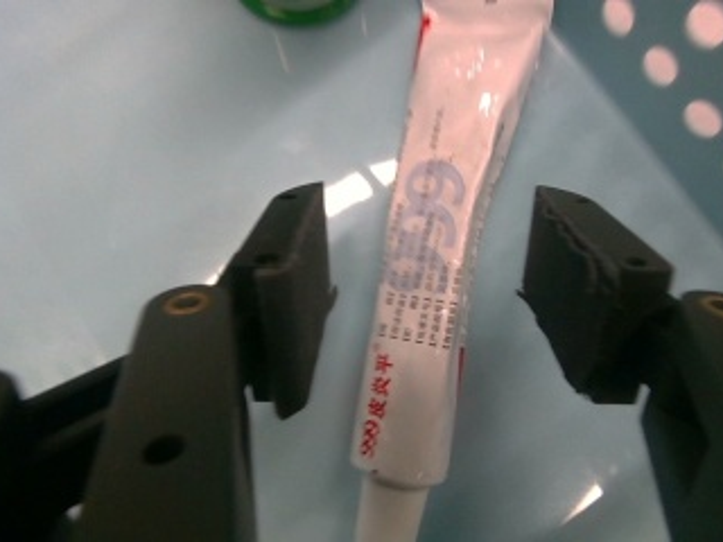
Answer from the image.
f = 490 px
For my depth test, please say which of the spot at pixel x=669, y=220 and the spot at pixel x=559, y=281 is the farther object.
Answer:
the spot at pixel x=669, y=220
I'm wondering how far the spot at pixel x=595, y=86 is from the spot at pixel x=240, y=35. Give it in millimeters.
Answer:
approximately 94 mm
the spot at pixel x=109, y=226 further than 80 mm from cam
Reply YES or NO.
Answer:
YES
Range to the spot at pixel x=373, y=71? Give it in millimeters.
Answer:
approximately 129 mm
Need depth of the spot at pixel x=240, y=35 from the camera. Give it in millimeters.
Answer:
approximately 132 mm
Let me know whether the spot at pixel x=396, y=80 is farther from the camera than 70 mm. Reply YES or NO.
Answer:
YES
I'd like the distance from the camera to the spot at pixel x=595, y=86. Give it in millimeters.
Answer:
approximately 123 mm
